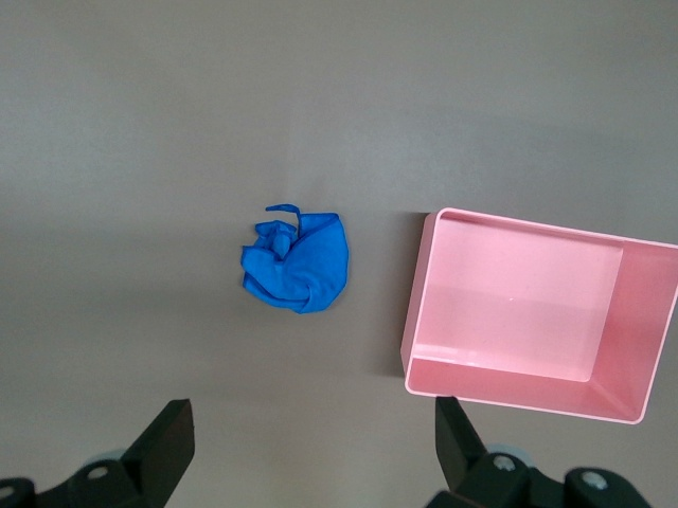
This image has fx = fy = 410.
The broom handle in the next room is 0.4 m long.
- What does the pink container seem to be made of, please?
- It seems to be made of smooth plastic.
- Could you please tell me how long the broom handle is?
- 0.4 m
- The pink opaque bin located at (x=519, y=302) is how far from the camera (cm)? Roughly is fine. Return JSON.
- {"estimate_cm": 61}
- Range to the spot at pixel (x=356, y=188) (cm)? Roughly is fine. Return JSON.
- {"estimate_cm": 59}
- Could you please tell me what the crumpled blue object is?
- It looks like a bunched-up piece of blue cloth.
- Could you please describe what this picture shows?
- A crumpled blue cloth and an empty pink bin sit on a plain grey surface, with two black gripper parts visible along the bottom edge.
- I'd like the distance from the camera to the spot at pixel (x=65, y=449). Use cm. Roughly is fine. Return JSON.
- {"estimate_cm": 64}
